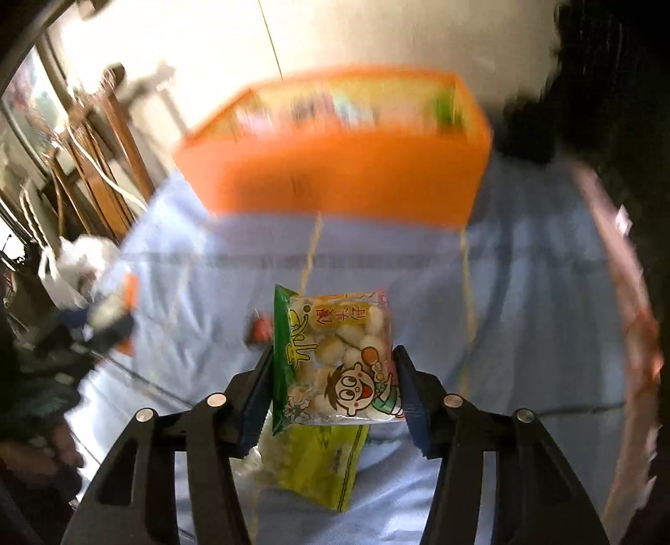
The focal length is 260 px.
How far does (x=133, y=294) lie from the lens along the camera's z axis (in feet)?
0.945

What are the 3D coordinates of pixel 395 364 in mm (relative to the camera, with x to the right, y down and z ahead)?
(26, 35, 107)

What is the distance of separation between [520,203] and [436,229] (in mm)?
136

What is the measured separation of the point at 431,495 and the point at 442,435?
0.147m

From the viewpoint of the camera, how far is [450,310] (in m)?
0.210

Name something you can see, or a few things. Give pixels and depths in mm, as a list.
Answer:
- yellow-green packet (318, 461): 166 mm

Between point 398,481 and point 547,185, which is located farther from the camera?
point 547,185

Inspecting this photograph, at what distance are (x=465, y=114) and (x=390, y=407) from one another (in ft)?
1.001

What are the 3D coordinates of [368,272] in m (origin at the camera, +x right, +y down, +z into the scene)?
(0.030, -0.012, 0.242)

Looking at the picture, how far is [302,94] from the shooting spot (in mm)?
336

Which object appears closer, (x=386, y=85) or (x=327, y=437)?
(x=327, y=437)

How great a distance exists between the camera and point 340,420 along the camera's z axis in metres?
0.095

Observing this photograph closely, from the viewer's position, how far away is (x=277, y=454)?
17.2cm

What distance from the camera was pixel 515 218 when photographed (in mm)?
245

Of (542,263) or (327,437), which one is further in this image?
(542,263)

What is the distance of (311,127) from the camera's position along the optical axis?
0.187 meters

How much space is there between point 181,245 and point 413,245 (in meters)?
0.301

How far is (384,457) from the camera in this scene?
162 millimetres
